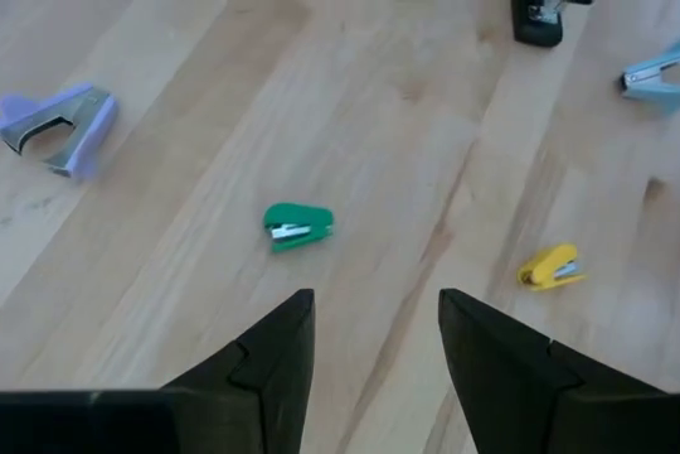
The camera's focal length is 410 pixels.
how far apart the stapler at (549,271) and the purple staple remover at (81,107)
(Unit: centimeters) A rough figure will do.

Around 29 cm.

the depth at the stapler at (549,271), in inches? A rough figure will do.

It's 10 in away.

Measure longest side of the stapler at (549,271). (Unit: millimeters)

About 38 mm, I think.

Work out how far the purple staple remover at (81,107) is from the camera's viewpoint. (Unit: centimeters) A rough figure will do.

Roughly 22 cm from the viewpoint.

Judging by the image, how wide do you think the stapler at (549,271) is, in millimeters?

Probably around 25 mm.

